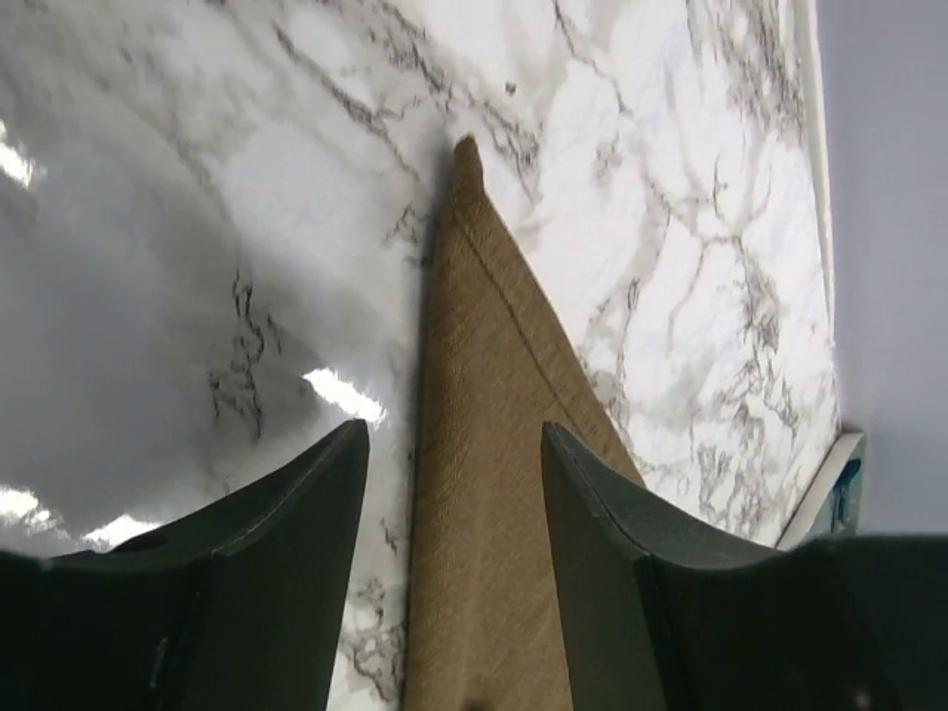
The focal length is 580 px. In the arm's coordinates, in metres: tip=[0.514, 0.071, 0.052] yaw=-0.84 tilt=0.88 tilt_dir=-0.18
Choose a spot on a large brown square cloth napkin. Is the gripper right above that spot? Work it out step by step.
Large brown square cloth napkin: pixel (501, 376)
Going straight down, the gripper lands at: (385, 399)
Error right in the picture ≈ 0.042 m
Error up in the picture ≈ -0.003 m
Picture right, in the arm's axes = (cos(yaw), sin(yaw)) = (cos(-0.84), sin(-0.84)) = (0.667, -0.745)
Picture up, in the arm's axes = (-sin(yaw), cos(yaw)) = (0.745, 0.667)
Move = error right * picture right + error up * picture up = 0.042 * (0.667, -0.745) + (-0.003) * (0.745, 0.667) = (0.026, -0.033) m
Target = tip + move = (0.514, 0.071) + (0.026, -0.033) = (0.540, 0.038) m
Distance to move = sqrt(0.026^2 + (-0.033)^2) = 0.042 m
Lined up (within 0.02 m)? 0.042 >= 0.02, so no
